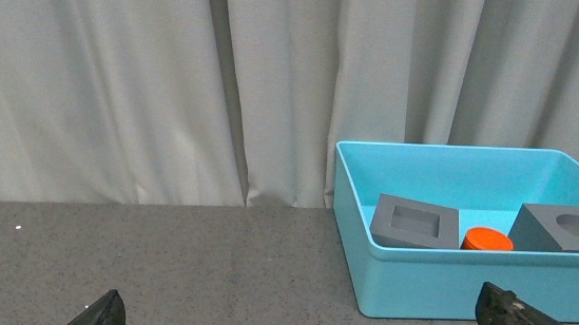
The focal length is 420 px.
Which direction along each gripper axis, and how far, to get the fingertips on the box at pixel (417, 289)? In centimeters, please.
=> In the gripper's frame, the offset from the fingertips to the box at pixel (417, 289) is 15.2 cm right, 20.2 cm down and 25.3 cm forward.
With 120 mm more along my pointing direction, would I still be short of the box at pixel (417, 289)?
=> Yes
